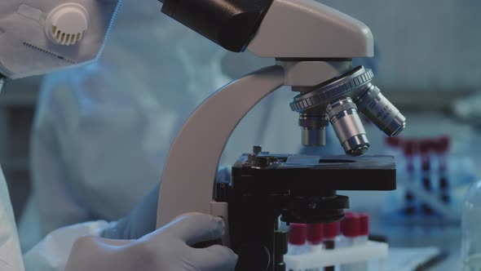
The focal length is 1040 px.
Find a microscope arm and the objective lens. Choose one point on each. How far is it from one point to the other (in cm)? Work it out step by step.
Microscope arm: at (208, 144), depth ~ 79.8 cm
Objective lens: at (348, 126), depth ~ 74.9 cm
Offset across the image ~ 10.4 cm
Depth offset = 79.8 - 74.9 = 4.9 cm
Straight-line distance = sqrt(offset across the image**2 + depth offset**2) = sqrt(10.4**2 + 4.9**2) = 11.5 cm
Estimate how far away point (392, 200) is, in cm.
144.2
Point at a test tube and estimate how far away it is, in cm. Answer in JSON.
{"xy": [426, 171], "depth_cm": 144.3}
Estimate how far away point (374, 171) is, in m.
0.773
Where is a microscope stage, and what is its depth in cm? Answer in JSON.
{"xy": [314, 173], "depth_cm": 77.6}
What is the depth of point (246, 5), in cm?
76.1
